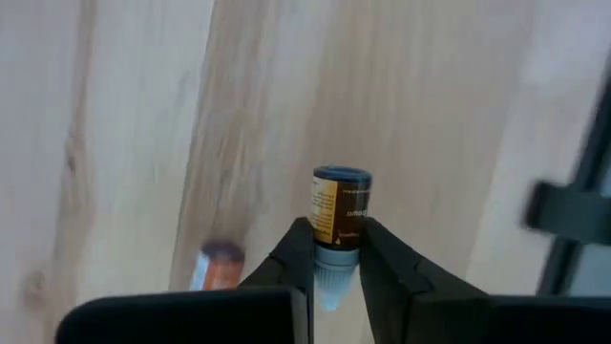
- How far does the camera sit from the tiny bottle located at x=336, y=222, in cm?
= 9.0
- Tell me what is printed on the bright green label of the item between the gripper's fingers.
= The label isn't green; it's orange and brown, and its print is too blurry to read.
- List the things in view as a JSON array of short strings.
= ["black gripper fingers", "small cylindrical item with orange and brown label", "blurry orange and white object", "light wooden surface", "dark bar at the right edge"]
- What's the camera depth reading for point x=21, y=199, in cm?
= 12.2
- Compute the depth of point x=13, y=180 in camera coordinates. Use cm.
= 12.1
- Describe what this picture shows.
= A black gripper holds a small cylindrical item with a dark top, an orange and brown label and a pale tapered end above a light wooden surface, with a blurry orange and white object nearby.
